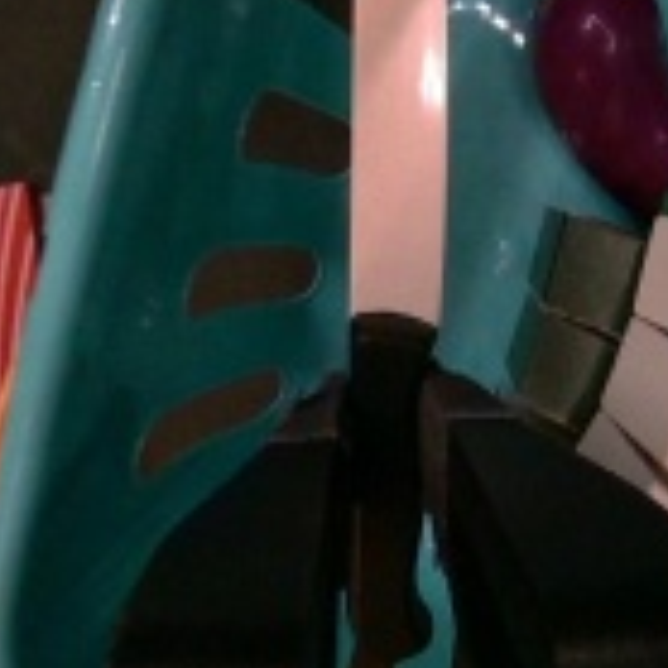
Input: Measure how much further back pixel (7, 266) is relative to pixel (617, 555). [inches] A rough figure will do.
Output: Approximately 6 inches
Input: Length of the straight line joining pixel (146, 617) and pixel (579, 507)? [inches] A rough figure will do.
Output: Approximately 2 inches
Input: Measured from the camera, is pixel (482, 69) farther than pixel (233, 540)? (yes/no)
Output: Yes
